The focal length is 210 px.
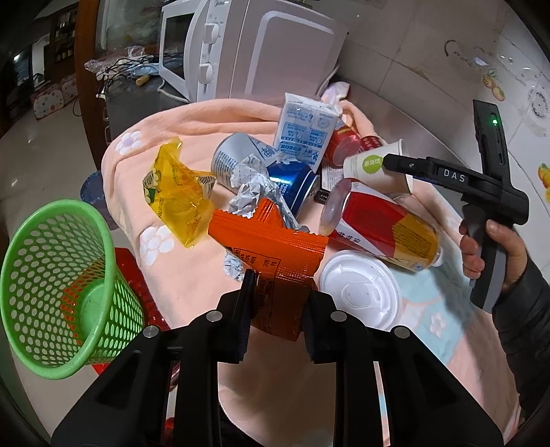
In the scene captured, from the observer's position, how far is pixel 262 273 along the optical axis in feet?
0.350

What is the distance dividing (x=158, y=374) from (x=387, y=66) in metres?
0.603

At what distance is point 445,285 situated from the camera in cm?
24.2

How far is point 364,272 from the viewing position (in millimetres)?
215

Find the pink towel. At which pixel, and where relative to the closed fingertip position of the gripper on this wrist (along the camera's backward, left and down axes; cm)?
[193,282], offset (-4.3, 7.5, 1.9)

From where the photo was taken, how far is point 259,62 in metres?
0.279

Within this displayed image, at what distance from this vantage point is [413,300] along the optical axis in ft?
0.703

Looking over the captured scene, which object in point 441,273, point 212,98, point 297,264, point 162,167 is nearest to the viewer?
point 297,264

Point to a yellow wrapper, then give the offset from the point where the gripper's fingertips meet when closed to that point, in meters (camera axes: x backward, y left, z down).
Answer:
(177, 193), offset (-0.035, 0.085, -0.060)

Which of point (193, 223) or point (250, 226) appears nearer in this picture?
point (250, 226)

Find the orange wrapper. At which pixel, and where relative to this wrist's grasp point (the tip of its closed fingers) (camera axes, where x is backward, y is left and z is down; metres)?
[272, 248], offset (0.025, 0.002, -0.022)

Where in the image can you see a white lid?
(361, 292)

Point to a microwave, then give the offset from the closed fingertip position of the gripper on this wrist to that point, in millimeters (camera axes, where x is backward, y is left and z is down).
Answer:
(241, 48), offset (-112, 55, -302)

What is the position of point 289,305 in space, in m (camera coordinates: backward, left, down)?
(-0.105, -0.007, 0.044)

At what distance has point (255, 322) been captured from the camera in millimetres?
113

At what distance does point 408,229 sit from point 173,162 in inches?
9.70

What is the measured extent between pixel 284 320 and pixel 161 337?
0.066 meters

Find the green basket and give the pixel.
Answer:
(58, 285)

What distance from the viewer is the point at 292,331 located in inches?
4.26

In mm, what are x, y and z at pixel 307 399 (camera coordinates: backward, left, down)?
(-129, -25, 148)

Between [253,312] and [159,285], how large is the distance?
11.6 cm

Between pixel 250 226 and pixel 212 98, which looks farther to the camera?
pixel 212 98

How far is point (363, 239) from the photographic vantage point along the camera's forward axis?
19.0cm
